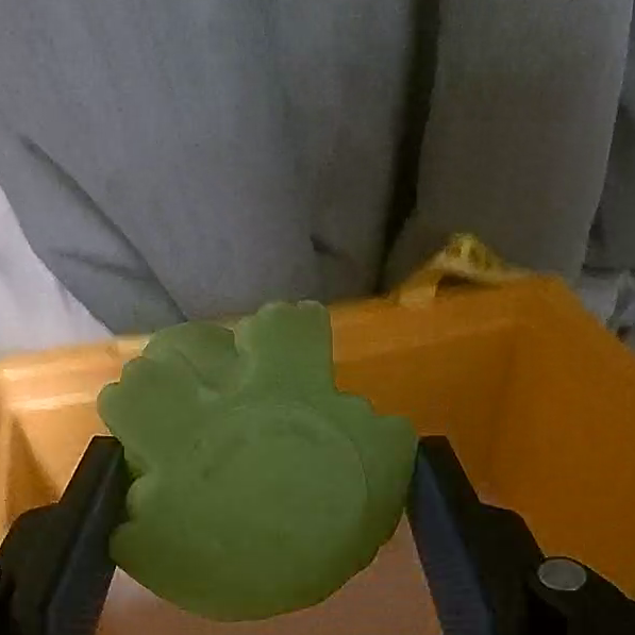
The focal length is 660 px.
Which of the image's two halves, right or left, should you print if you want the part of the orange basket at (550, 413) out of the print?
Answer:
left
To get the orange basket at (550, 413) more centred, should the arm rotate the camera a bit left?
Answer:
no
